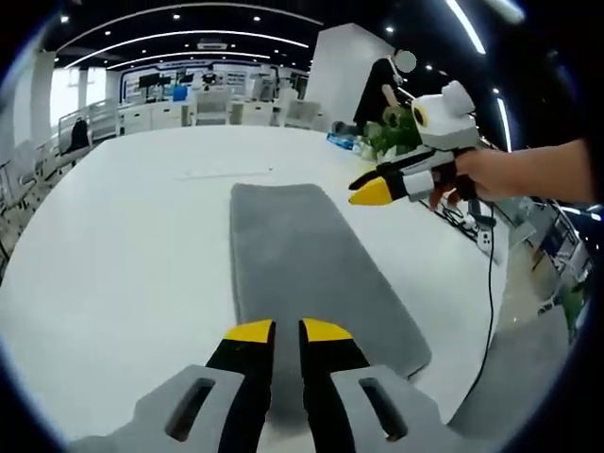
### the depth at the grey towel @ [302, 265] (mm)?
257

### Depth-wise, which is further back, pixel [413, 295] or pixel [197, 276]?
pixel [413, 295]

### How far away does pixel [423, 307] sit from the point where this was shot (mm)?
233

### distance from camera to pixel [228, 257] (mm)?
243

